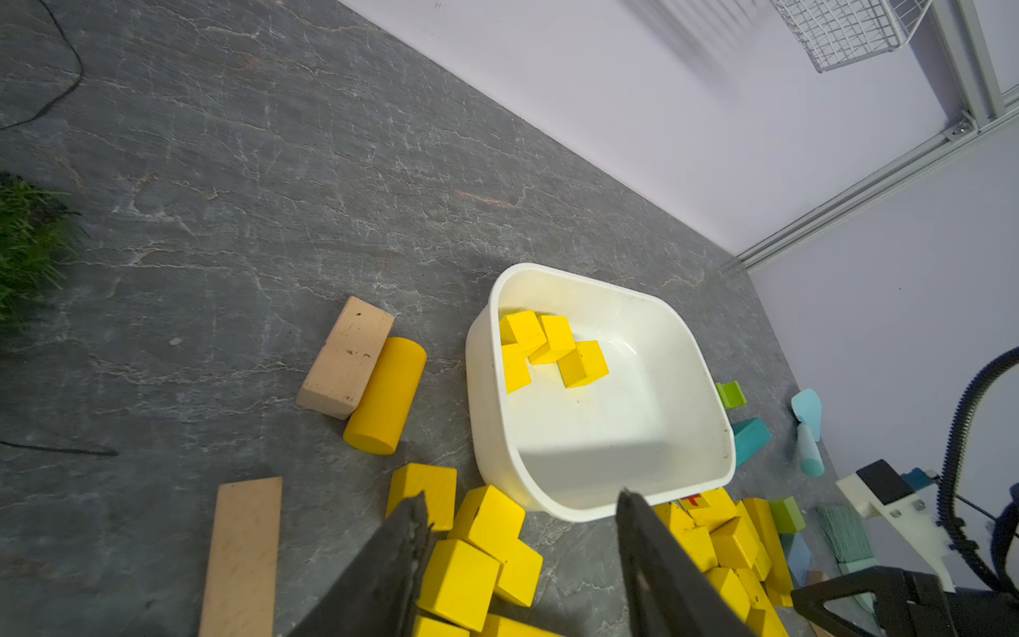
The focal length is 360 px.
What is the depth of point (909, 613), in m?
0.26
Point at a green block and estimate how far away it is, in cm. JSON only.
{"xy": [787, 514], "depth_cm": 39.4}
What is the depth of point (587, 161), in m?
0.57
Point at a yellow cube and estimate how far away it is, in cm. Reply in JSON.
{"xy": [415, 479], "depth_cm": 19.4}
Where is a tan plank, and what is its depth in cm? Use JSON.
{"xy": [239, 604], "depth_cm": 14.9}
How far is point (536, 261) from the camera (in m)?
0.39
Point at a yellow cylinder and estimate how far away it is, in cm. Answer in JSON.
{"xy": [377, 421], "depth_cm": 19.8}
